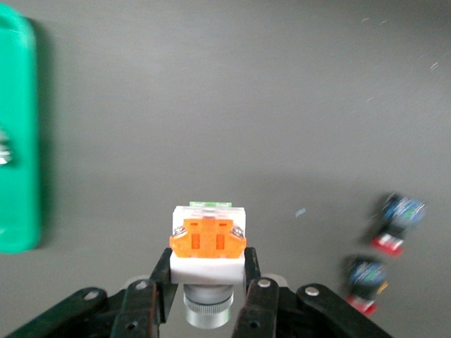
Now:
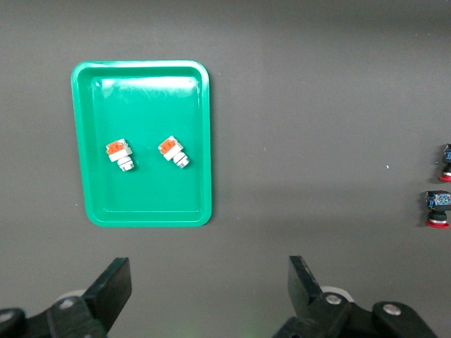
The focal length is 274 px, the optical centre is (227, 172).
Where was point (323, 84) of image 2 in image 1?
[217, 75]
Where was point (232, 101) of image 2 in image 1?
[81, 80]
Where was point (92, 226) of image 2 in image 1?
out of view
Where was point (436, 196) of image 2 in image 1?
[363, 265]
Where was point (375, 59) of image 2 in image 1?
[298, 48]
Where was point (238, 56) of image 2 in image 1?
[92, 13]
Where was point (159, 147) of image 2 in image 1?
out of view
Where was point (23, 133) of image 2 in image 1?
out of view
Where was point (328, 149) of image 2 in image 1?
[216, 173]
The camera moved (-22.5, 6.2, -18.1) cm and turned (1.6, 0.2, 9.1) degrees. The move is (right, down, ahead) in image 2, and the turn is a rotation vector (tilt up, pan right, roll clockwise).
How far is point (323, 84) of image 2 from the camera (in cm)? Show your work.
Same point in image 1: (217, 75)
Lens distortion: small
With the camera's turn undone = (217, 75) rotated by (-1.6, -0.2, -9.1) degrees = (202, 86)
Disparity in x = 202 - 323 = -121 px
Pixels from centre = 202 - 227 = -25 px
Depth = (focal length * move right - pixels from centre * move ahead) / disparity = (274 * (-22.5) - (-25) * (-18.1)) / (-121) = (-6165 - 452.5) / (-121) = -6617.5 / (-121) = 54.7 cm
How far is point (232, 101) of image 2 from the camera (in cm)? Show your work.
Same point in image 1: (81, 80)
Lens distortion: small
With the camera's turn undone = (81, 80) rotated by (-1.6, -0.2, -9.1) degrees = (69, 112)
Disparity in x = 69 - 232 = -163 px
Pixels from centre = 69 - 227 = -158 px
Depth = (focal length * move right - pixels from centre * move ahead) / disparity = (274 * (-22.5) - (-158) * (-18.1)) / (-163) = (-6165 - 2859.8) / (-163) = -9024.8 / (-163) = 55.4 cm
